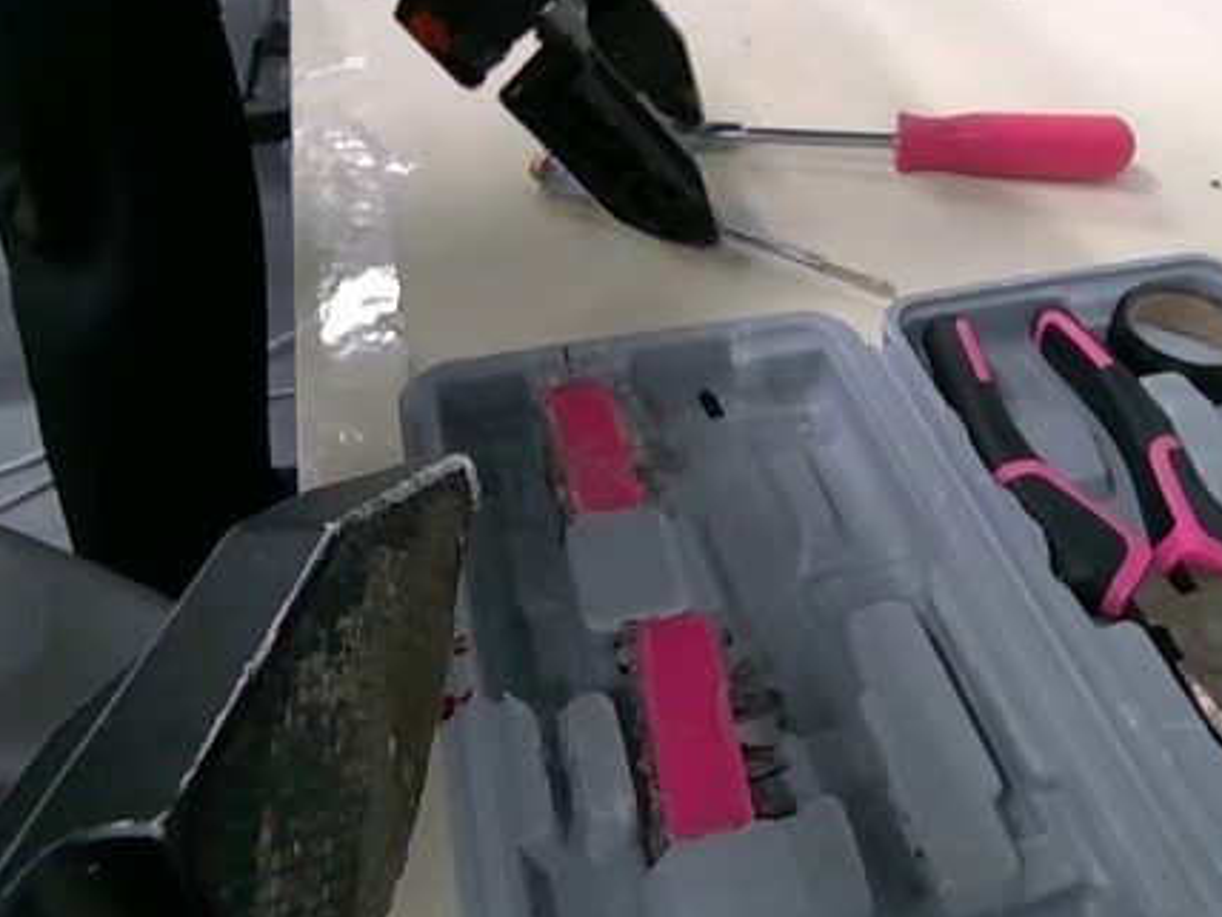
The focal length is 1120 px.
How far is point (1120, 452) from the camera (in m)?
0.274
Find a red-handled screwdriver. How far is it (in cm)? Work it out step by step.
Position in the image: (963, 144)
Edges: (698, 138), (1134, 148)
Apparent size = sqrt((1134 - 698)^2 + (148 - 138)^2) = 436 px
Real size: about 15.1 cm
Distance = focal length * real size / apparent size = 1120 * 15.1 / 436 = 38.8 cm
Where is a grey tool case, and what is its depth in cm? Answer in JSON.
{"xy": [1020, 895], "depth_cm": 19.7}
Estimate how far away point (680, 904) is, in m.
0.190
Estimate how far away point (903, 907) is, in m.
0.196
